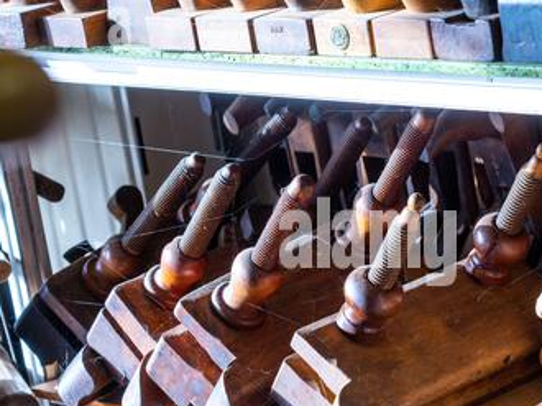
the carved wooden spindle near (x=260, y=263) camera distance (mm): 1645
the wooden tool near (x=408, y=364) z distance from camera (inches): 62.9
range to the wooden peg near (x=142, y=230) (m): 1.830
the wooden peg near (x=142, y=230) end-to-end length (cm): 14.6
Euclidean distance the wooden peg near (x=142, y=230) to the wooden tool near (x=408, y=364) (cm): 33.3
